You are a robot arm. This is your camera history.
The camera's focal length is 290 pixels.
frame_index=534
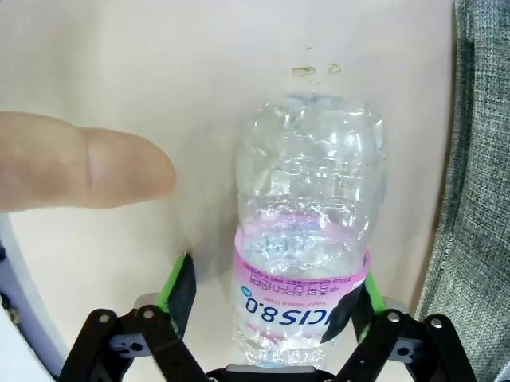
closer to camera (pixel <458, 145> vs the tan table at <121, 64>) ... The tan table at <121, 64>
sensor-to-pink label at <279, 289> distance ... 10 cm
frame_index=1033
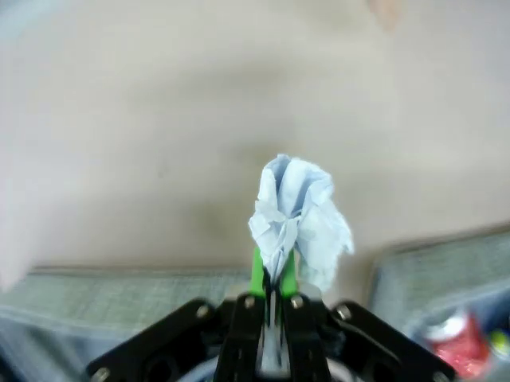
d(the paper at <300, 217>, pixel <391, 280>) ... 11 cm
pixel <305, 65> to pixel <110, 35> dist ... 16 cm
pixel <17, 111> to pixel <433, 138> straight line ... 38 cm
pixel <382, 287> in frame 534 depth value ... 17 cm
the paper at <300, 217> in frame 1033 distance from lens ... 13 cm
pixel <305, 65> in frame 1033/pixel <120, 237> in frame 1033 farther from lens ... Pixel <120, 237> in frame 1033
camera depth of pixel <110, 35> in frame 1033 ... 19 cm
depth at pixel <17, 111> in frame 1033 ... 21 cm
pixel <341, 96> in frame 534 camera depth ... 12 cm
